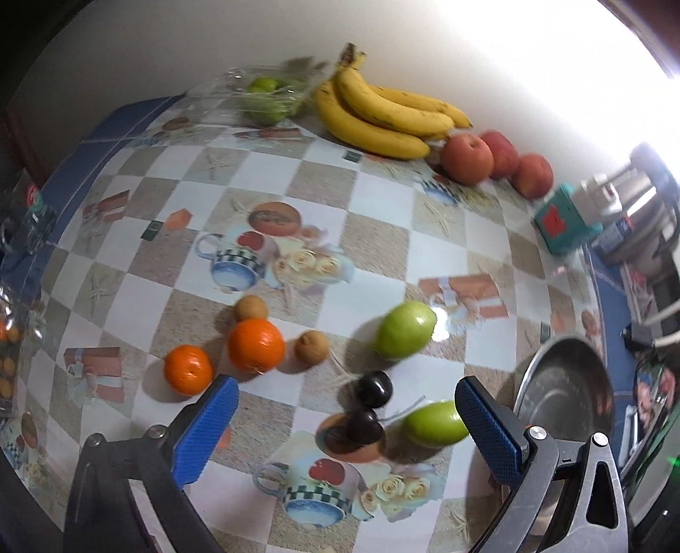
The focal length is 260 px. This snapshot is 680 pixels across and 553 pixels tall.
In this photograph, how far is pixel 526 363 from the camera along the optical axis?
0.724 feet

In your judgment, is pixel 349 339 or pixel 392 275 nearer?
pixel 349 339

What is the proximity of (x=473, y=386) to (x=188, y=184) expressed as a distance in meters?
0.319

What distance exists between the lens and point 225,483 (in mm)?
145

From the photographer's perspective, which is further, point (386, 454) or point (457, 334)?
point (457, 334)

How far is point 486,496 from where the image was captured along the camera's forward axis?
164 millimetres

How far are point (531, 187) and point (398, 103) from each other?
0.792ft

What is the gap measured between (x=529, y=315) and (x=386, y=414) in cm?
19.8

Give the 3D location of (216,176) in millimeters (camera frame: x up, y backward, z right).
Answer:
(139, -247, -145)

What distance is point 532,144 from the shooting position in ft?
1.007

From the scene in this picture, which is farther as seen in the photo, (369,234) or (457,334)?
(369,234)

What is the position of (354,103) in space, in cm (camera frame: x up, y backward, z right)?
(24.3, -25.7, 1.3)

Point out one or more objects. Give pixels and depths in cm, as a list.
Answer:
- green fruit (434,423): 15.9 cm

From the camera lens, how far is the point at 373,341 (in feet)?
0.682

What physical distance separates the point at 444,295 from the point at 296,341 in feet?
0.465

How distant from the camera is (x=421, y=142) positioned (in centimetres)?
28.2

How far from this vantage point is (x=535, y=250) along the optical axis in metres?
0.286

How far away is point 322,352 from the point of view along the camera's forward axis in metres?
0.179
